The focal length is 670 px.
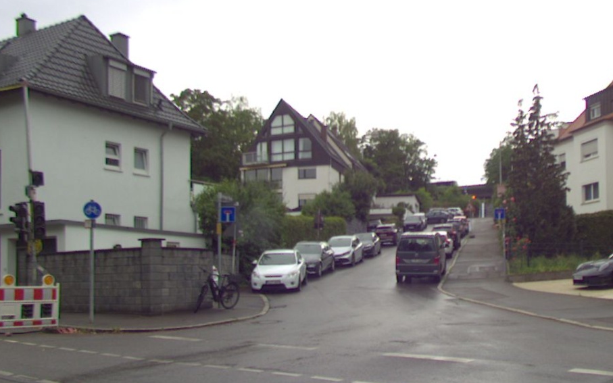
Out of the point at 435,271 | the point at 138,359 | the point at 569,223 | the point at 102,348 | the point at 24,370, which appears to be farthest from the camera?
the point at 569,223

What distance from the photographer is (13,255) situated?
24.7 meters

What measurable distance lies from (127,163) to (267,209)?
20.1 feet

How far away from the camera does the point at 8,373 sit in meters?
10.1

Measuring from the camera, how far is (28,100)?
2600 cm

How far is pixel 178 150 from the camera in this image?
31.8m

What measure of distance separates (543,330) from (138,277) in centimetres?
1043

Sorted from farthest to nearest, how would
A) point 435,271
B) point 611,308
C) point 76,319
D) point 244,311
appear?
1. point 435,271
2. point 244,311
3. point 76,319
4. point 611,308

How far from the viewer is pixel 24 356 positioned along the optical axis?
11.9 meters

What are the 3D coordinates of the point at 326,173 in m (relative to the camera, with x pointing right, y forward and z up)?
(2.08, 69.07, 1.76)

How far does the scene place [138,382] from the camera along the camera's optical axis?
1742cm

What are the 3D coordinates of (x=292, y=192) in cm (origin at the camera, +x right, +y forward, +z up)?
(-124, 6985, -12)

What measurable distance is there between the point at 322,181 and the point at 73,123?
141 feet

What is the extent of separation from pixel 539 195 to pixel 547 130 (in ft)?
10.7

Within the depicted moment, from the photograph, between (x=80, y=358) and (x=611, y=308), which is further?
(x=611, y=308)

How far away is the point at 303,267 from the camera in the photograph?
2673cm

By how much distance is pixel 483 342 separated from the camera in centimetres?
1148

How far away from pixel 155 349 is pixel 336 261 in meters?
22.9

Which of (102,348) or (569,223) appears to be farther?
(569,223)

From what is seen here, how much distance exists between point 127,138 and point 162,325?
49.3ft

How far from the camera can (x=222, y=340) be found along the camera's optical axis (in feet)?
44.2

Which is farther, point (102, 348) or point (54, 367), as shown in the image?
point (102, 348)

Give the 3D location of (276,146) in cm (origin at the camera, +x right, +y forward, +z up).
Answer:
(-303, 7194, 440)
